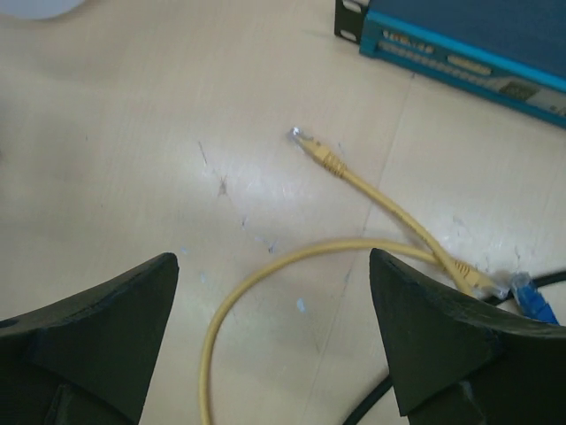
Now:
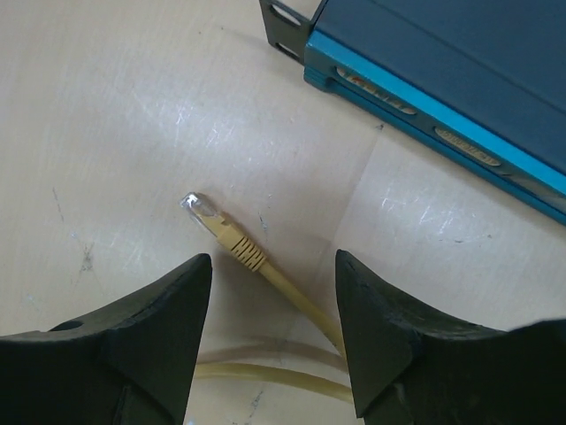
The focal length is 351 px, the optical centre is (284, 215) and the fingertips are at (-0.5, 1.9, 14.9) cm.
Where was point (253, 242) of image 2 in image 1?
[336, 158]
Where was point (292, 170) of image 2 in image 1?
[356, 110]
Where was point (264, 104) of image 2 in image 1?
[335, 72]
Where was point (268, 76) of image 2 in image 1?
[336, 54]
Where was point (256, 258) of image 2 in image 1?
[339, 166]
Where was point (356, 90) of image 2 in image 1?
[395, 49]
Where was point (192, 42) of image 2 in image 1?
[284, 42]
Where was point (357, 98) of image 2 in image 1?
[395, 58]
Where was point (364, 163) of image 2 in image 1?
[404, 101]
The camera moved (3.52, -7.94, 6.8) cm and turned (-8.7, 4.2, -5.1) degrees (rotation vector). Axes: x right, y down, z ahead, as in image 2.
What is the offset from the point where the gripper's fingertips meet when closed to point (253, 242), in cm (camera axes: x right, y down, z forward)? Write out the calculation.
In image 1: (336, 158)
Lens distortion: small
Without the rotation = (336, 158) rotated by (8.7, -4.2, 5.1) degrees = (319, 106)
Parallax in y = 106 − 242 = -136 px
Pixels from centre = 106 − 215 = -109 px
Depth = (focal length × move down − pixels from centre × move ahead) ÷ parallax = (351 × (-7.94) − (-109) × 6.8) ÷ (-136) = (-2786.94 − (-741.2)) ÷ (-136) = -2045.74 ÷ (-136) = 15.0 cm
Right of the camera = (x − centre x) × depth ÷ focal length = (253 − 284) × 15.0 ÷ 351 = -1.3 cm
Down from the camera = (y − centre y) × depth ÷ focal length = (242 − 215) × 15.0 ÷ 351 = 1.2 cm
From the fingertips = (right, down, depth) − fingertips = (-1.3, 1.2, 15.0) − (-0.5, 1.9, 14.9) = (-0.8, -0.7, 0.1) cm
Between the fingers? maybe
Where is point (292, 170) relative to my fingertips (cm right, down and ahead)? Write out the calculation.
In image 1: (356, 110)
Lens distortion: small
Without the rotation = (356, 110) rotated by (8.7, -4.2, 5.1) degrees = (345, 57)
Parallax in y = 57 − 170 = -113 px
Pixels from centre = 57 − 215 = -158 px
Depth = (focal length × move down − pixels from centre × move ahead) ÷ parallax = (351 × (-7.94) − (-158) × 6.8) ÷ (-113) = (-2786.94 − (-1074.4)) ÷ (-113) = -1712.54 ÷ (-113) = 15.2 cm
Right of the camera = (x − centre x) × depth ÷ focal length = (292 − 284) × 15.2 ÷ 351 = 0.3 cm
Down from the camera = (y − centre y) × depth ÷ focal length = (170 − 215) × 15.2 ÷ 351 = -1.9 cm
From the fingertips = (right, down, depth) − fingertips = (0.3, -1.9, 15.2) − (-0.5, 1.9, 14.9) = (0.8, -3.8, 0.3) cm
Between the fingers? no
